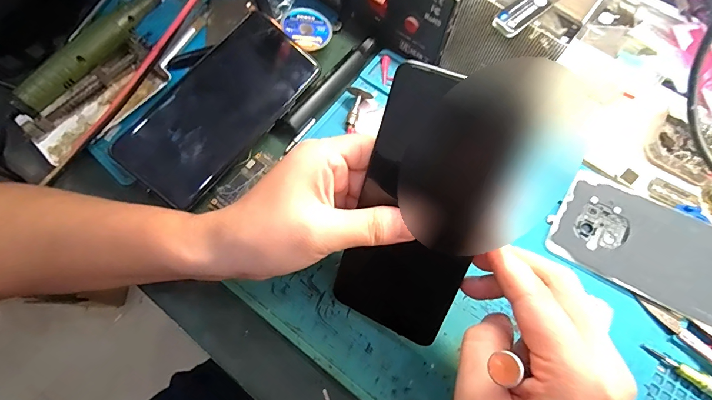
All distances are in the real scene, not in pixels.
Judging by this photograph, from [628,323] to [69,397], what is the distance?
122.8 centimetres

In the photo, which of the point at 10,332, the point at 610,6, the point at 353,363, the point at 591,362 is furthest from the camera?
the point at 10,332

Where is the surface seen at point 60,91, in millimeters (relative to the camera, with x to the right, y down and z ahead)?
(-237, -87, 299)

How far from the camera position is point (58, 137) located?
30.6cm

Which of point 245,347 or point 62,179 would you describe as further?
point 62,179

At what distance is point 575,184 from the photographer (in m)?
0.296

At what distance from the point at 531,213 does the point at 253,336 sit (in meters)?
0.228

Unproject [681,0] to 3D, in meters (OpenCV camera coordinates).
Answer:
(0.310, -0.190, 0.354)

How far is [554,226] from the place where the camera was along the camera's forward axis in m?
0.289

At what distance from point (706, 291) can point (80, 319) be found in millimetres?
1227

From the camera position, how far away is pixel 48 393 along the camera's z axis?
3.106 ft

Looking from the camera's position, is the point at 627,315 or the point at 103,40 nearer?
the point at 627,315

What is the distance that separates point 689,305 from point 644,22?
10.92 inches

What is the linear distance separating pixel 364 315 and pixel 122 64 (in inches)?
11.46

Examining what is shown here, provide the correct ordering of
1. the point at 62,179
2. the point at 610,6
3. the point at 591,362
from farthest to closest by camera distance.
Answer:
the point at 610,6 > the point at 62,179 > the point at 591,362

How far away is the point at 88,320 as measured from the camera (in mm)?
978

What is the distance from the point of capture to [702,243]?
10.71 inches

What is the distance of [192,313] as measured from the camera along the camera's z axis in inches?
10.43

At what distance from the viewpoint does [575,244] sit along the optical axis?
0.932 feet

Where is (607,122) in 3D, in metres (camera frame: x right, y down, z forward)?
(0.221, -0.068, 0.326)

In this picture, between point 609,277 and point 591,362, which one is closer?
point 591,362

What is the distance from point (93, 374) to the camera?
973 millimetres

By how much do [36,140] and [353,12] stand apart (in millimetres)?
290
